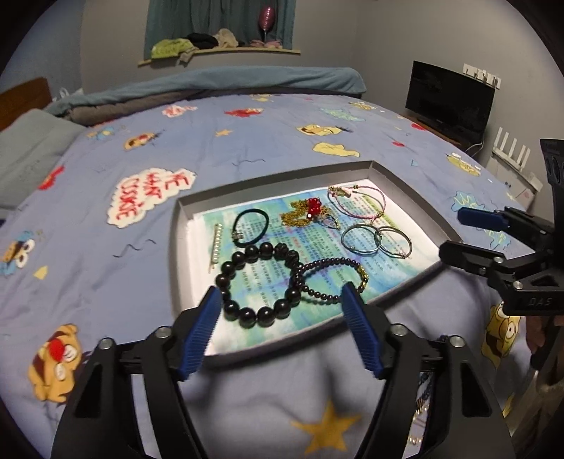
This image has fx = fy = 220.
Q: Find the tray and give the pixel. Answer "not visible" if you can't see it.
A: x=177, y=247
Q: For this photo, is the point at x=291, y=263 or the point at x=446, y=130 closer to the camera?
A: the point at x=291, y=263
